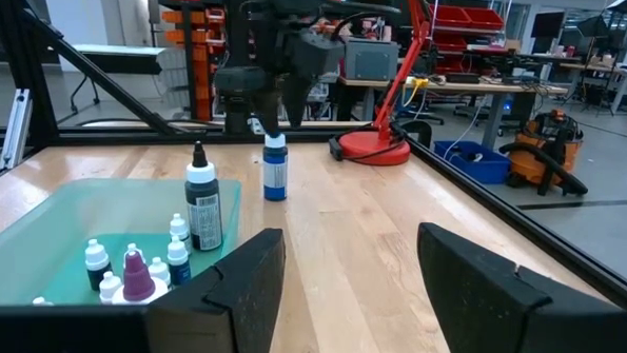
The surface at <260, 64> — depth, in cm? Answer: 39.9
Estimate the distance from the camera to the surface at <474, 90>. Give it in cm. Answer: 235.5
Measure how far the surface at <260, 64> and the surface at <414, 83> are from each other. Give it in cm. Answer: 203.4
